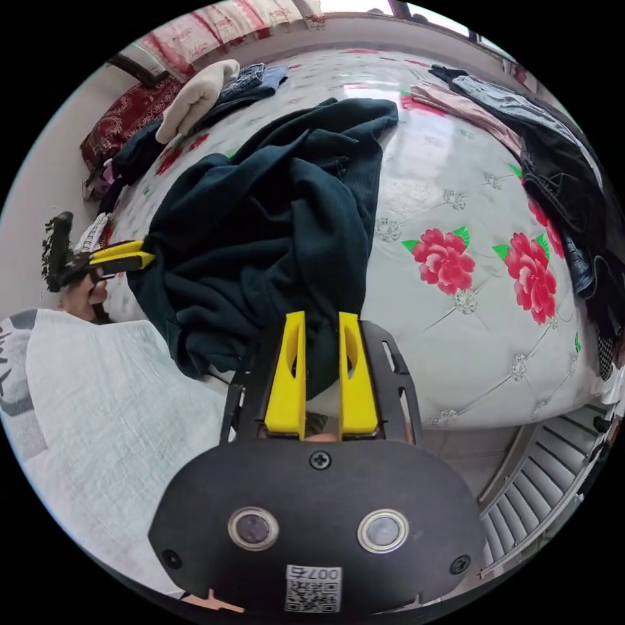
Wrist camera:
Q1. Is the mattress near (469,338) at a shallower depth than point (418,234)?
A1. yes

